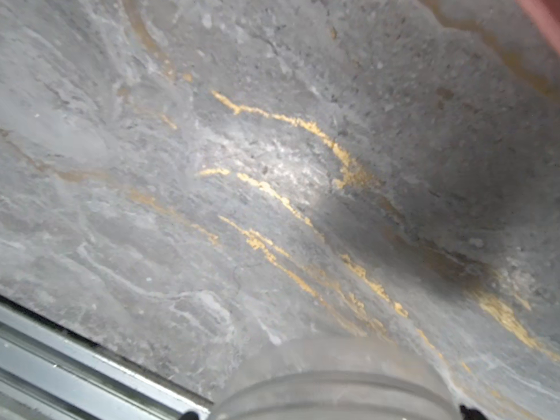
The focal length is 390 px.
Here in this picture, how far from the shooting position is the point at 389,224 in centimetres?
11.5

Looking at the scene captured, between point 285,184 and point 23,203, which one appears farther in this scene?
point 23,203

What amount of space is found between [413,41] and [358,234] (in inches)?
2.14

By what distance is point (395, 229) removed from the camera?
11.5 centimetres

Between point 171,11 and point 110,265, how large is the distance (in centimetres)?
9.4

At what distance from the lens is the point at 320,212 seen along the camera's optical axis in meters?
0.123

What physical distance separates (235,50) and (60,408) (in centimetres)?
19.0

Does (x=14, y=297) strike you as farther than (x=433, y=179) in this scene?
Yes

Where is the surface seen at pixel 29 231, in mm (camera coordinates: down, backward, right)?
(8, -173, -99)

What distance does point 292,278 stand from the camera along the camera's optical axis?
0.135m

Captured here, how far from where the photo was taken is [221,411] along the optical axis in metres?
0.084

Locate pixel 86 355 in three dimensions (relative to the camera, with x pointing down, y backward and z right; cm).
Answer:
(6.1, -18.8, -8.5)

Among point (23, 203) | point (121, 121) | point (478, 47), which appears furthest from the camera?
point (23, 203)

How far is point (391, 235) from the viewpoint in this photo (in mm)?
117

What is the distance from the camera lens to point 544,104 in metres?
0.089

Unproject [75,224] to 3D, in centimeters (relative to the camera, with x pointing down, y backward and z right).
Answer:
(0.6, -16.3, -7.7)

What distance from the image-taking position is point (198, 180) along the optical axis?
5.31 inches

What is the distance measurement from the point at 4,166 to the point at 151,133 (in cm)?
6.9

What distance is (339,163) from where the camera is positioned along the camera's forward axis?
11.5 cm

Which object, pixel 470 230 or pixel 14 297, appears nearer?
pixel 470 230

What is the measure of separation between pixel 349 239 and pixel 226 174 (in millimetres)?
44

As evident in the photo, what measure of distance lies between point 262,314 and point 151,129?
71mm

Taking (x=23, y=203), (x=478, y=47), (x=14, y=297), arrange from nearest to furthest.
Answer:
1. (x=478, y=47)
2. (x=23, y=203)
3. (x=14, y=297)
